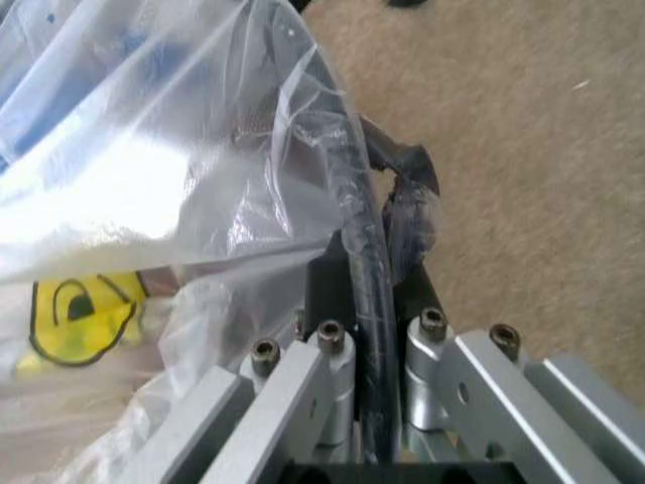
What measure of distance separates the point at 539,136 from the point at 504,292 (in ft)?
0.41

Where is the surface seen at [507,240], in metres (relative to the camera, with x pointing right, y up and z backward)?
(0.192, 0.003, -0.329)

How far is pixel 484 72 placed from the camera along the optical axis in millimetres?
357

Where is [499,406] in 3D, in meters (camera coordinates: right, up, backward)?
(0.036, -0.024, -0.064)

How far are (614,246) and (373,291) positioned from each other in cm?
31.5

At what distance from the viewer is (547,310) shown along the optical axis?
306 mm

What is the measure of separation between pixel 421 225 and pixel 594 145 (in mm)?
299

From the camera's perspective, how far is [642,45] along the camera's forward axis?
295 mm

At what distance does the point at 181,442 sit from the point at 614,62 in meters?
0.42

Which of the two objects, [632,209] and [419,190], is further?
[632,209]

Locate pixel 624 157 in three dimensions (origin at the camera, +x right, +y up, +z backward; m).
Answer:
(0.277, 0.059, -0.292)

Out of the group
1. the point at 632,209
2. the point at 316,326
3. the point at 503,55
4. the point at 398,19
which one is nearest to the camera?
the point at 316,326

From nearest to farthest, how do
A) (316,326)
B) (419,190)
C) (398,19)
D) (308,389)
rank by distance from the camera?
1. (308,389)
2. (316,326)
3. (419,190)
4. (398,19)

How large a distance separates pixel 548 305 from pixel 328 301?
29.9 cm

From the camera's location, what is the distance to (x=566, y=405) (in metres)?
0.07

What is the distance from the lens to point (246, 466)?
0.06m

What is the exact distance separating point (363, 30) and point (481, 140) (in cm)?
19.1

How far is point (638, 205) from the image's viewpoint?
0.28 metres

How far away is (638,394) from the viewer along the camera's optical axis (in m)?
0.27

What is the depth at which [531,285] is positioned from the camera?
315mm

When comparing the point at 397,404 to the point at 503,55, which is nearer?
the point at 397,404

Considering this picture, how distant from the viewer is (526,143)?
33.0cm
